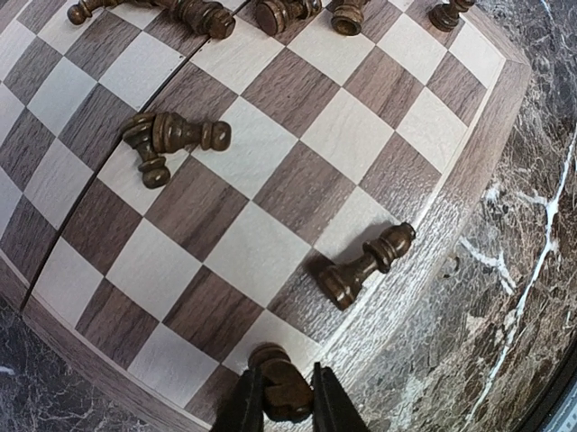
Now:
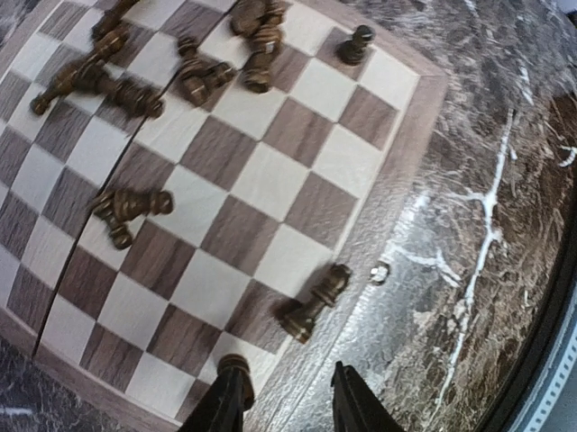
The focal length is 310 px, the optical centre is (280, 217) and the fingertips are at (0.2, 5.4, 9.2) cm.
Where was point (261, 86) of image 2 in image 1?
[349, 27]
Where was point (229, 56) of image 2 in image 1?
out of view
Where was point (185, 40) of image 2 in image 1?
out of view
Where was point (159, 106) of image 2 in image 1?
[230, 22]
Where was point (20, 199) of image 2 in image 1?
[36, 117]
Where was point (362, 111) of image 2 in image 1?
[452, 80]
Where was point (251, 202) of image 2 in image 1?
[324, 154]
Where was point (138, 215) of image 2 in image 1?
[182, 148]
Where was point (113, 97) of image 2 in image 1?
[171, 10]
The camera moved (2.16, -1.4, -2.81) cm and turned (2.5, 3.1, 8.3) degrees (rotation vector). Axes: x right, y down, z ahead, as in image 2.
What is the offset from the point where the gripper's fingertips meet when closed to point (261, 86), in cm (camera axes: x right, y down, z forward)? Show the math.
Match in image 1: (349, 27)
Lens distortion: too large to triangulate
Estimated depth ≈ 14.6 cm
Right of the camera ≈ -1.0 cm
Down from the camera ≈ -6.6 cm
Offset = (right, down, depth) - fingertips = (-1.0, -6.6, 14.6) - (0.2, 5.4, 9.2) = (-1.2, -12.0, 5.4) cm
Between the fingers? no
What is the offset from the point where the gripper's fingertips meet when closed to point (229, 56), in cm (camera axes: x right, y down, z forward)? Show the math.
Match in image 1: out of view, so can't triangulate
Estimated depth ≈ 15.3 cm
Right of the camera ≈ -2.8 cm
Down from the camera ≈ -8.9 cm
Offset = (right, down, depth) - fingertips = (-2.8, -8.9, 15.3) - (0.2, 5.4, 9.2) = (-3.0, -14.3, 6.1) cm
Between the fingers? no
